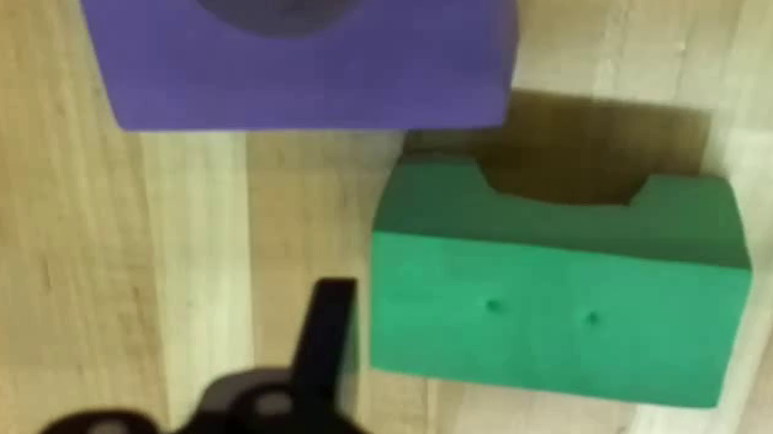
the green foam arch block at column 566, row 298 estimated length = 7.3 cm
the green foam arch block at column 566, row 298 span across = 3.9 cm
